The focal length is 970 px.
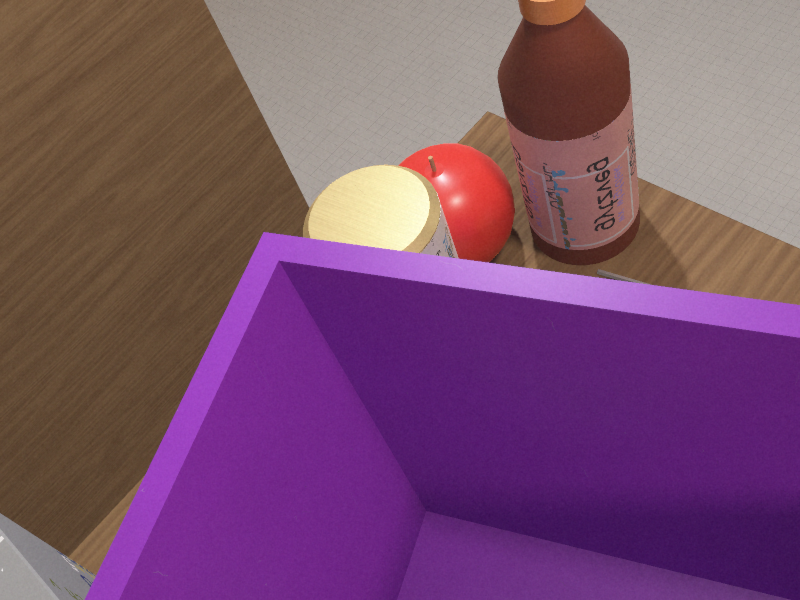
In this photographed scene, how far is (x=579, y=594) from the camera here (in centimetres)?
44.7

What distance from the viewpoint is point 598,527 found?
0.426 metres

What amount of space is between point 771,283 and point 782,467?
0.216 meters

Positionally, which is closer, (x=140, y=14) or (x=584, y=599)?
(x=584, y=599)

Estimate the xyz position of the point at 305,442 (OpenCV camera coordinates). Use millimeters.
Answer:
(-34, 52, 351)

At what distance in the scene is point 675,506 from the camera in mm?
378

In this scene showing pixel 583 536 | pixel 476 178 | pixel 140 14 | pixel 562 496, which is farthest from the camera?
pixel 140 14

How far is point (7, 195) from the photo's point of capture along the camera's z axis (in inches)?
30.92

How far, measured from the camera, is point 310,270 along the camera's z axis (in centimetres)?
31.2

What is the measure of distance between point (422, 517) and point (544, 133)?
0.198 metres

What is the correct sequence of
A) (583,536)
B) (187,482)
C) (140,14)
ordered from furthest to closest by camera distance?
(140,14), (583,536), (187,482)

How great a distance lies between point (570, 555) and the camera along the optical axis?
45.8cm

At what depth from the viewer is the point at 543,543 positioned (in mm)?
464

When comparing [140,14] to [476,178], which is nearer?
[476,178]

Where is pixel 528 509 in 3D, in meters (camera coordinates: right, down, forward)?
(0.058, 0.094, 0.436)

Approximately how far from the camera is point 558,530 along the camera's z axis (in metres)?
0.447

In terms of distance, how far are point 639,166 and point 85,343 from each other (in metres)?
1.028

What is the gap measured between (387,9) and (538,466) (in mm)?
1758

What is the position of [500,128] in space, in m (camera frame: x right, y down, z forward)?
(0.065, -0.110, 0.624)

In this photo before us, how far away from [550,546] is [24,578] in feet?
0.842

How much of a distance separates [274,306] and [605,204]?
0.249 metres

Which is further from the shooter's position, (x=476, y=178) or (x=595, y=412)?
(x=476, y=178)

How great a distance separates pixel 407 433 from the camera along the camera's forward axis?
15.98 inches
